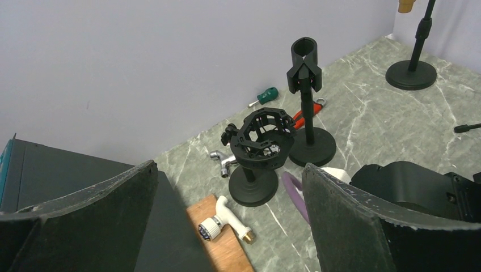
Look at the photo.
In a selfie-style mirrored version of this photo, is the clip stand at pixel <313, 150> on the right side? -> no
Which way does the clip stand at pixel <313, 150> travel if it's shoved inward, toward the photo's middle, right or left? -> left
